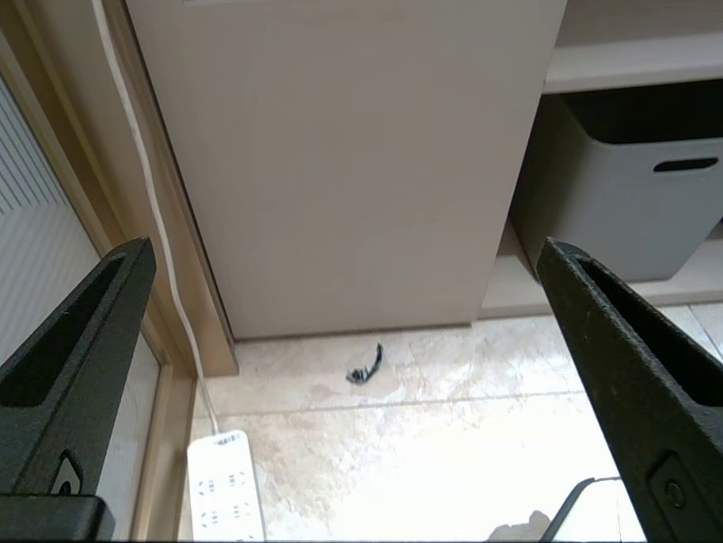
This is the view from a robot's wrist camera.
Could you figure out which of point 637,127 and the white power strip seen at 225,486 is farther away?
point 637,127
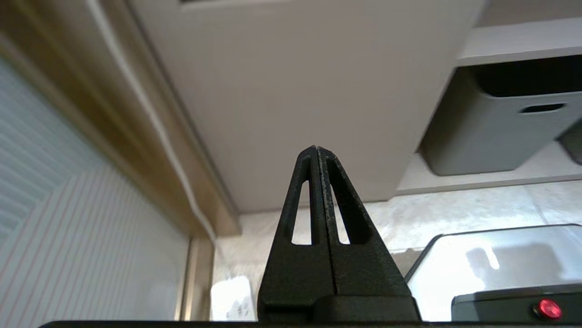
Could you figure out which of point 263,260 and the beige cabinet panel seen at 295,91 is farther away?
point 263,260
